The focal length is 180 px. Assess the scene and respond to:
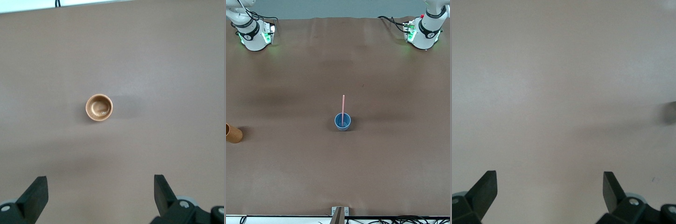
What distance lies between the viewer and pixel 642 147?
0.63 meters

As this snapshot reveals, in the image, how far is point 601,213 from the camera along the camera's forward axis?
64.9 cm

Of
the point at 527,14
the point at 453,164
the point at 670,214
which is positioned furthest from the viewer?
the point at 453,164

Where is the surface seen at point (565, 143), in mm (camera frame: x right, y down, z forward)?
(5, 108, 618)

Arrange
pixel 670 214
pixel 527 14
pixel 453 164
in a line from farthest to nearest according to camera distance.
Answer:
pixel 453 164
pixel 527 14
pixel 670 214

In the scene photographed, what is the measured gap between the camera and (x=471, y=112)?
594mm

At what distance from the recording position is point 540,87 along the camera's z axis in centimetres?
59.6

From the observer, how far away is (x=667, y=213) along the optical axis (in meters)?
0.10

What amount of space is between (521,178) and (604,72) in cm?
46.1

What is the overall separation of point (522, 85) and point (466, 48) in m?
0.21

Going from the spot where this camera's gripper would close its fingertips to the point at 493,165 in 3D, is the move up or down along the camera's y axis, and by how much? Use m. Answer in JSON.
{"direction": "down", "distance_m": 0.120}

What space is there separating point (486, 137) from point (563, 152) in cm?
26.6

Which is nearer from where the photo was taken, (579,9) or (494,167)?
(579,9)

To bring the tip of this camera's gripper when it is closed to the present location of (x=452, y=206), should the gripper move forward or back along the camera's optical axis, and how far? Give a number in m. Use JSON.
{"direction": "back", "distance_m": 0.062}

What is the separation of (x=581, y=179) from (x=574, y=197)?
7.1 cm

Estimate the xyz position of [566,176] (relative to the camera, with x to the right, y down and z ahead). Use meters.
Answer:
(0.008, 0.225, 0.629)

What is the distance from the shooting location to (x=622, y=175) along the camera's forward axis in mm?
638

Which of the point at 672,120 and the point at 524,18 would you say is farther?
the point at 672,120

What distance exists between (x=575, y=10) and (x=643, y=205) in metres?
0.61

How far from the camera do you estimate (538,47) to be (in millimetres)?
583

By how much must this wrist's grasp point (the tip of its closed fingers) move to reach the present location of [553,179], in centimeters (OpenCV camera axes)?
(-2.4, 17.4, 46.5)

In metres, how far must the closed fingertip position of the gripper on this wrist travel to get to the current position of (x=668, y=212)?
0.10

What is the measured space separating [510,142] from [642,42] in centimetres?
55.1

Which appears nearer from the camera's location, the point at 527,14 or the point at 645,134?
the point at 527,14

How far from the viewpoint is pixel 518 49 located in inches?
22.88

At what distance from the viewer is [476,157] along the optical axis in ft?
2.00

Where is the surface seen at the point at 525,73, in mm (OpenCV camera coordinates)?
(-128, -124, 590)
